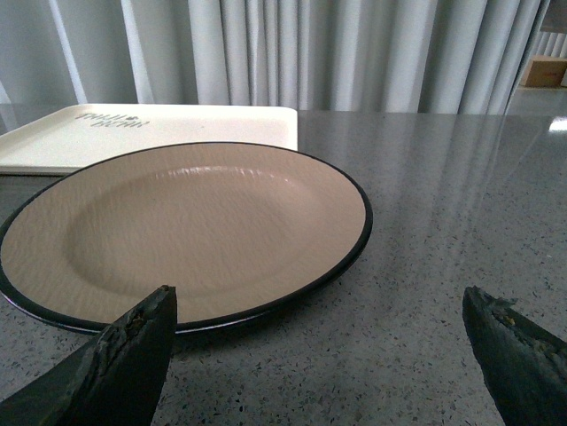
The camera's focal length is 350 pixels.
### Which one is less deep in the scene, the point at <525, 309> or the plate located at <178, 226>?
The point at <525, 309>.

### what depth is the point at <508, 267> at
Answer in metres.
Depth: 0.254 m.

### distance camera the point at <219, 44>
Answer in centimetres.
59.0 cm from the camera.

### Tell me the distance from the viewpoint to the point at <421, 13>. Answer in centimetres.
Its depth is about 55.8 cm.

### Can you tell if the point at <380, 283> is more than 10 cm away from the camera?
Yes

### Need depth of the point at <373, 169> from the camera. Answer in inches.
The depth is 16.3 in.

